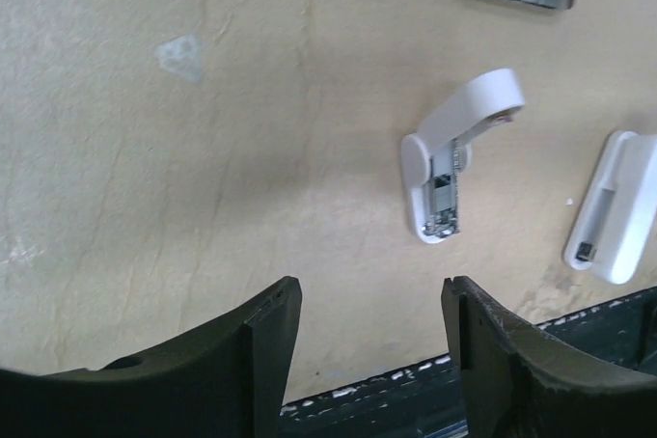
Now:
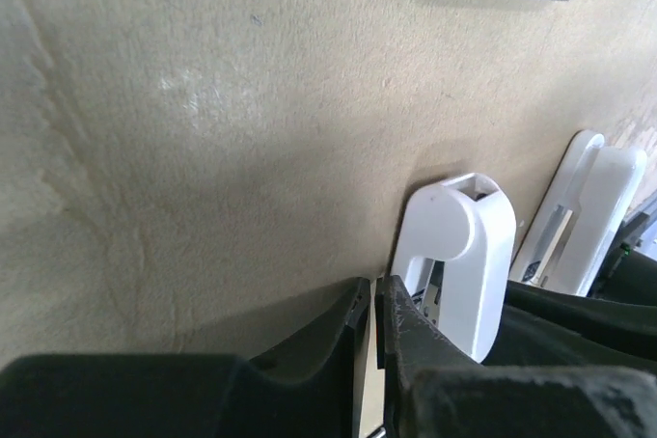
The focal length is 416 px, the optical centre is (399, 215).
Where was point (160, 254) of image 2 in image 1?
[325, 103]
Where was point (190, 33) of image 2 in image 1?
[354, 2]
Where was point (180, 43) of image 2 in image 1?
[350, 6]
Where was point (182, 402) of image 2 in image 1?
on the gripper
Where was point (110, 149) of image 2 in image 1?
[318, 43]
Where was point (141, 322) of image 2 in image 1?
[310, 140]
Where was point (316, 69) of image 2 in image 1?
[406, 30]
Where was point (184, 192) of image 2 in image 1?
[341, 74]
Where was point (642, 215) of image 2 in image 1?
out of view
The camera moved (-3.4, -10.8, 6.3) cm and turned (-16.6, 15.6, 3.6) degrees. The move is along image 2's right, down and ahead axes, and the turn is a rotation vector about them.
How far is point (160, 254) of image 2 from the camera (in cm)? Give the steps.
In image 1: (325, 103)
Lens distortion: small
Corrected for the turn = (325, 103) rotated by (16.6, -15.6, -3.6) degrees = (164, -52)
Shift in y = -52 - 254 = -306 px
Pixels from centre = -52 - 215 = -267 px
Depth = (focal length · move down - pixels from centre · move ahead) / shift = (416 · (-10.8) - (-267) · 6.3) / (-306) = (-4492.8 - (-1682.1)) / (-306) = -2810.7 / (-306) = 9.2 cm
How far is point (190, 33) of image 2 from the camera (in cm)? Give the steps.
In image 1: (354, 2)
Lens distortion: small
Corrected for the turn = (354, 2) rotated by (16.6, -15.6, -3.6) degrees = (182, -205)
Shift in y = -205 - 33 = -238 px
Pixels from centre = -205 - 215 = -420 px
Depth = (focal length · move down - pixels from centre · move ahead) / shift = (416 · (-10.8) - (-420) · 6.3) / (-238) = (-4492.8 - (-2646)) / (-238) = -1846.8 / (-238) = 7.8 cm
